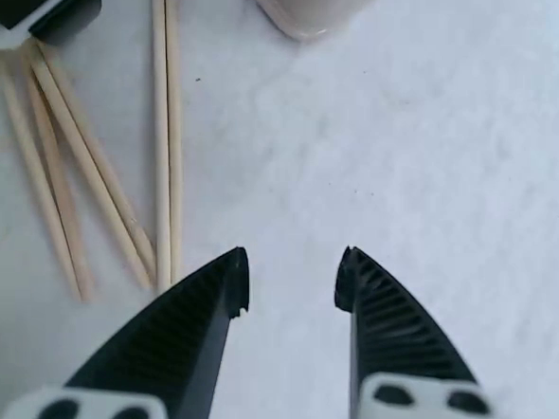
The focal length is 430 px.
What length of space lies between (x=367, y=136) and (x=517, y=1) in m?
0.141

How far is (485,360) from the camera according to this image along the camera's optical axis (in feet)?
0.723

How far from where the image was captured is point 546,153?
249mm

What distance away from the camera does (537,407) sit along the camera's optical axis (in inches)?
8.74

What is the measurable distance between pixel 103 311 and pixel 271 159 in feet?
0.338

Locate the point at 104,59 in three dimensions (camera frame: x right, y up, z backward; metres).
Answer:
(-0.082, 0.071, -0.203)

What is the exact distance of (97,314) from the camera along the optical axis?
18.5 cm

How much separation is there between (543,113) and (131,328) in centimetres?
26.0

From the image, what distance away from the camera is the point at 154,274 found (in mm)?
192

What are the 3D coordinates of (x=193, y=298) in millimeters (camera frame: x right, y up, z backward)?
(-22, -23, -111)

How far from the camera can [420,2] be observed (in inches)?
9.74

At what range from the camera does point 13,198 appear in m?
0.184

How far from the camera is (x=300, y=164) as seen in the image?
0.215m

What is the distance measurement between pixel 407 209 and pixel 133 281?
0.140 m

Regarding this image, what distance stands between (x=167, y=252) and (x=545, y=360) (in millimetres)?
205

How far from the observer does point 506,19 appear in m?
0.260

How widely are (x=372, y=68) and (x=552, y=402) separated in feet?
0.664

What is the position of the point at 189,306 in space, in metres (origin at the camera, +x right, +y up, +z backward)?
(-0.023, -0.024, -0.108)
